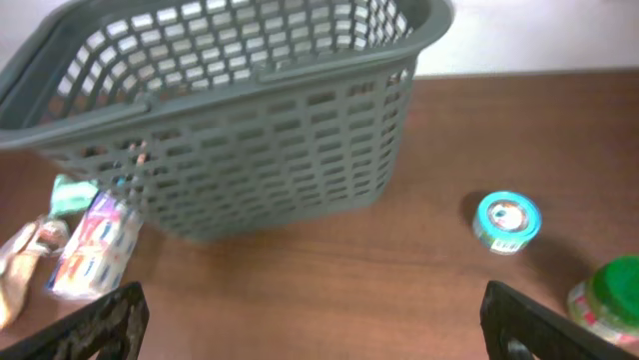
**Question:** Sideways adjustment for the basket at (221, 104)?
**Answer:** Left: 7.8cm.

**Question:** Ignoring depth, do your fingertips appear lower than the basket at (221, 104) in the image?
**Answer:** Yes.

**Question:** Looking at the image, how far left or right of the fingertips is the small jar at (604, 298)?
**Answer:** Right: 27.6cm.

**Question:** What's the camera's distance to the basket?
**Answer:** 26.1cm.

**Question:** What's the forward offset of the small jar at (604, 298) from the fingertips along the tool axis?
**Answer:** 16.4cm.

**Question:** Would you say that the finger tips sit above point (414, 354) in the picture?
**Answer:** Yes.

